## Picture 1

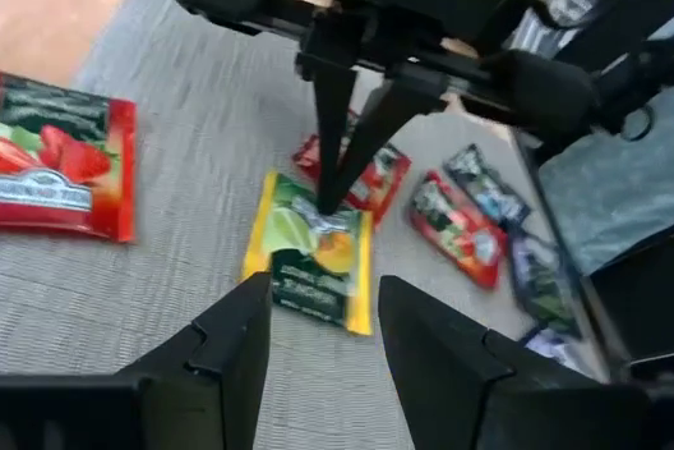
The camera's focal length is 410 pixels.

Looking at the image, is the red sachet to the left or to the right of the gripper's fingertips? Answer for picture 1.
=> Left
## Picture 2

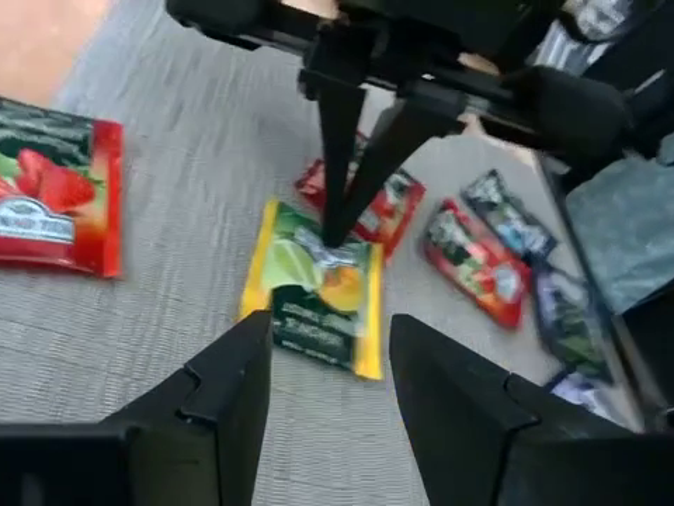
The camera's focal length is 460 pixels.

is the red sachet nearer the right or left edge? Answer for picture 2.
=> Left
